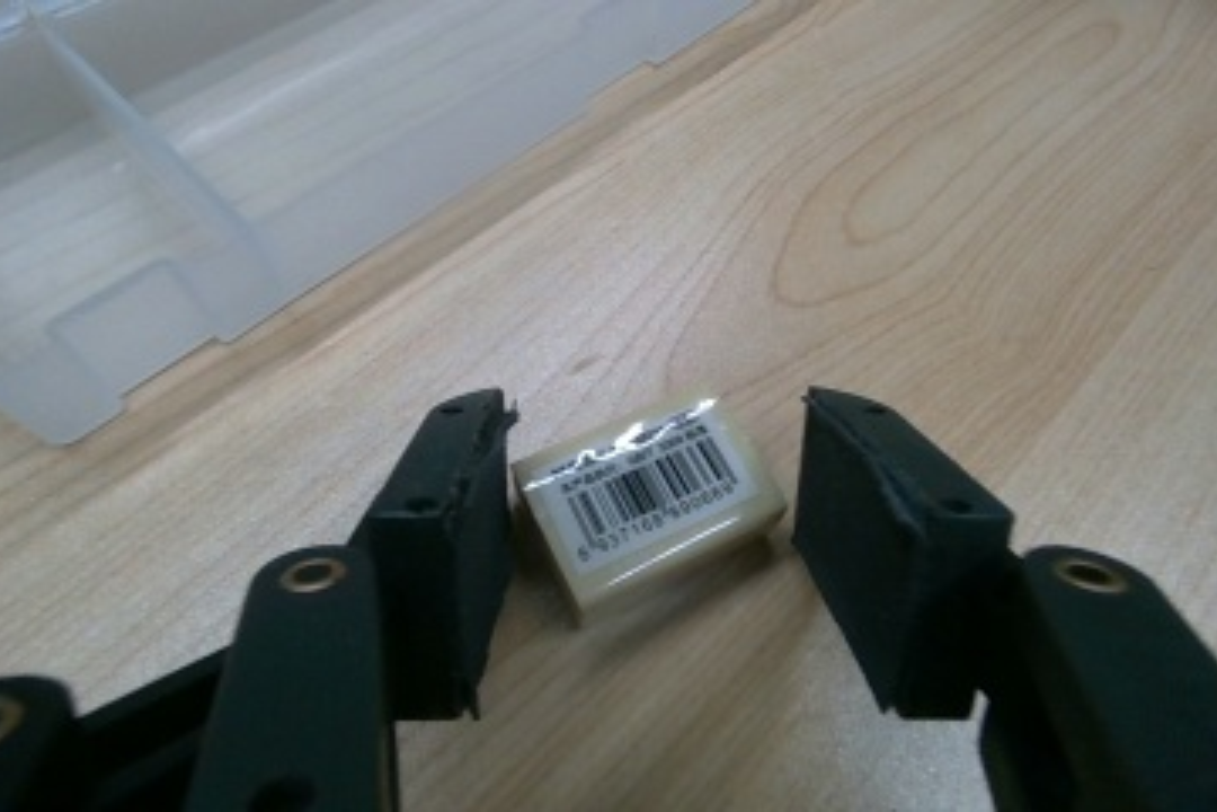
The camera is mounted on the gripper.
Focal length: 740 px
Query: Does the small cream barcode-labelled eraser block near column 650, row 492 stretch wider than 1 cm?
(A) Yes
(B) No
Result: (A) Yes
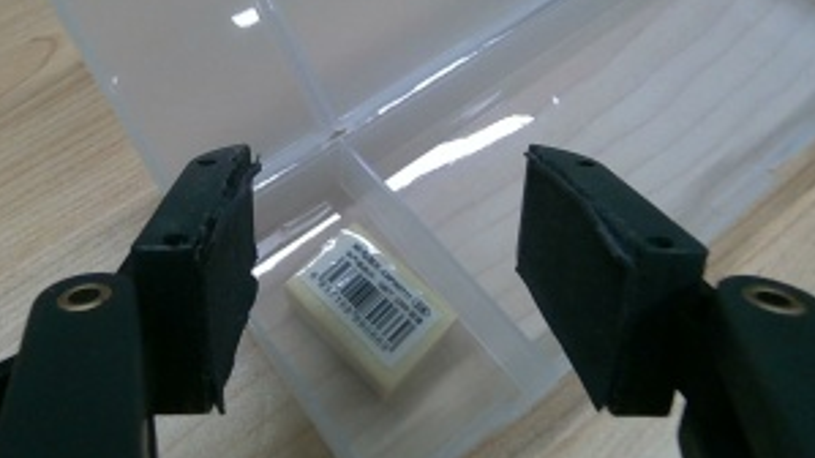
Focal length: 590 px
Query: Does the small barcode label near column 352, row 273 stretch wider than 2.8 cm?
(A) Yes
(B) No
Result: (B) No
